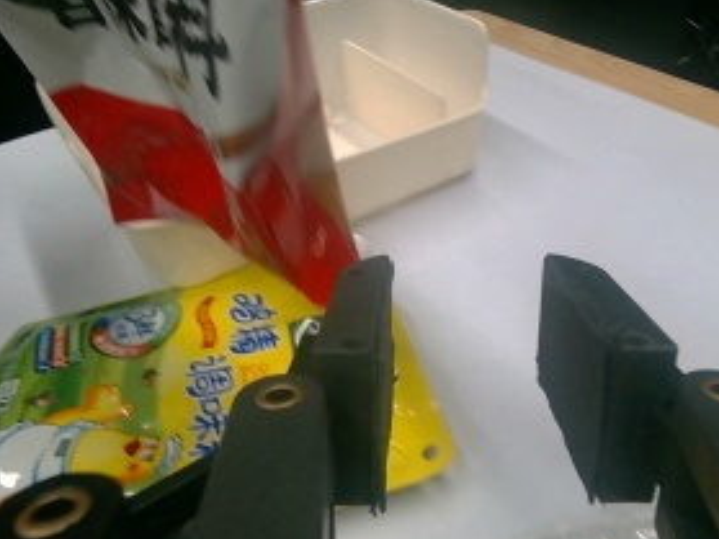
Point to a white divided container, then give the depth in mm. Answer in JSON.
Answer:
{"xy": [403, 78], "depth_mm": 357}

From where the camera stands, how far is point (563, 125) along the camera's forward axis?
0.405 m

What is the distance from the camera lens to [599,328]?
0.237 ft

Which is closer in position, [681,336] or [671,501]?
[671,501]

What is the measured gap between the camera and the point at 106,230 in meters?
0.375

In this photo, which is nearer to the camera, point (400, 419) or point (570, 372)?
point (570, 372)

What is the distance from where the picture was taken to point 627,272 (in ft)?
0.945

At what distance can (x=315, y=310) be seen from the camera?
27.4cm

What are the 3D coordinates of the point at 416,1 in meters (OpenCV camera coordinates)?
(0.039, -0.184, 0.379)

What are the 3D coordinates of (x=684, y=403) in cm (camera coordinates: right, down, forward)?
(3.9, 1.6, 6.3)

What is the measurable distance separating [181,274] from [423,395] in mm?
143

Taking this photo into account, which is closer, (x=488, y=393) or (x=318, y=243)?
(x=318, y=243)

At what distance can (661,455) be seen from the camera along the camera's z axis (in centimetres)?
6.9

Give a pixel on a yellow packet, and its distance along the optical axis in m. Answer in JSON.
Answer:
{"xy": [94, 362], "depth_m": 0.265}

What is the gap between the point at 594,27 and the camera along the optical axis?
5.038 ft

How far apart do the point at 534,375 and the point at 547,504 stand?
60 mm

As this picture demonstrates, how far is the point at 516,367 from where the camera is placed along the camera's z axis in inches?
10.03

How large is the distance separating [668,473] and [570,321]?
2.4 centimetres

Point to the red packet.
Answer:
[197, 78]

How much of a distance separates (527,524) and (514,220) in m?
0.181
